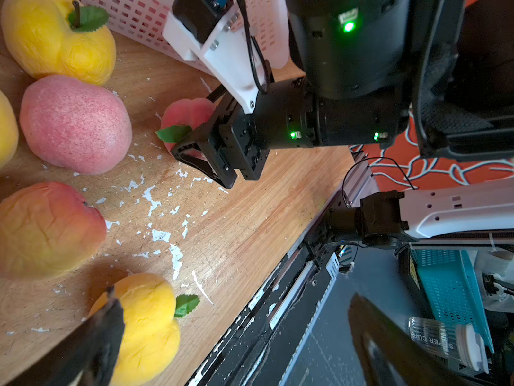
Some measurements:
1. Which vertical line of a 3x3 composition grid lies farther from the leaf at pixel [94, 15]: right or left?
right
2. If the two vertical halves of the frame changed places, would the yellow-orange peach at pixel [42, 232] be found to the right of the centre line?
yes
3. Seen from the wrist camera, if a straight sideways move brings the gripper against the leaf, which side of the leaf, left or right, gets touched?
right
4. Which sideways error, left or right from the camera's view, does the yellow-orange peach have when the gripper is the reference?
left
5. If the photo is rotated 90 degrees clockwise, which ends up farther left: the yellow-orange peach or the leaf?
the yellow-orange peach
